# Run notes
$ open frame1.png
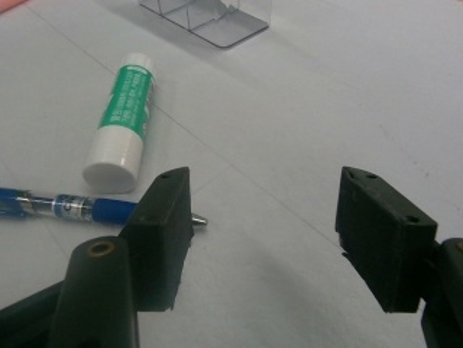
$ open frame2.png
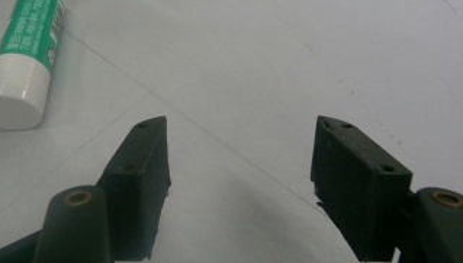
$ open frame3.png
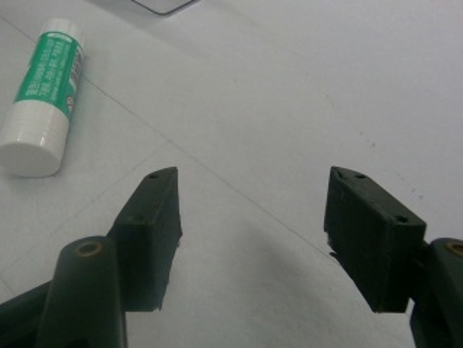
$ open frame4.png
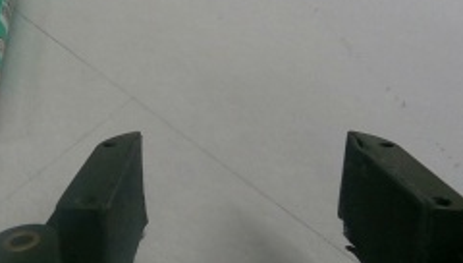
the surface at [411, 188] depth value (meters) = 0.073
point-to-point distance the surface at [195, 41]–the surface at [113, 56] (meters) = 0.037
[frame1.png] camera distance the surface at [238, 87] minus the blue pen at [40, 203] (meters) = 0.067
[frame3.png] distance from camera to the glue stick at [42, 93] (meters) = 0.144
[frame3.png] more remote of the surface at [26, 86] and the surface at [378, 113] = surface at [378, 113]
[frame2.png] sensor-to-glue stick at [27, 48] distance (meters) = 0.141
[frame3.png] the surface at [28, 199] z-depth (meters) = 0.141
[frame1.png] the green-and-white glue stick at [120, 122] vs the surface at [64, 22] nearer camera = green-and-white glue stick at [120, 122]
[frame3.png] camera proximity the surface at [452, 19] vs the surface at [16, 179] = surface at [16, 179]
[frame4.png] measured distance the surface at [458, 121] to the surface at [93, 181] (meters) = 0.151
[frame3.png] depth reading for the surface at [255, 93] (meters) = 0.188
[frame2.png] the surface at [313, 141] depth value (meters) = 0.156
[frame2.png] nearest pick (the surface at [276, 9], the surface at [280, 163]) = surface at [280, 163]
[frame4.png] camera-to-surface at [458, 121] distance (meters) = 0.173
